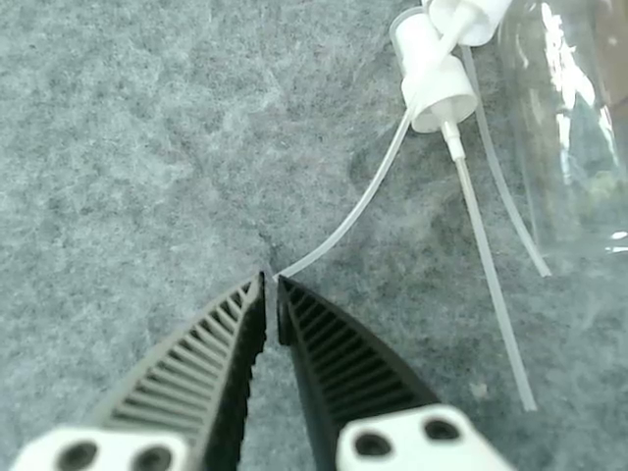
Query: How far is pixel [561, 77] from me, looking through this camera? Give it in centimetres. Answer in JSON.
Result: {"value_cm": 15.8}
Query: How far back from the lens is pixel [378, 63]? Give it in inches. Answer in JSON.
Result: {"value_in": 6.5}
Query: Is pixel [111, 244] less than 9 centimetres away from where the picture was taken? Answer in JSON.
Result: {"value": false}
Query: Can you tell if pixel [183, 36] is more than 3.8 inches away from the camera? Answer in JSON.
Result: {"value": true}
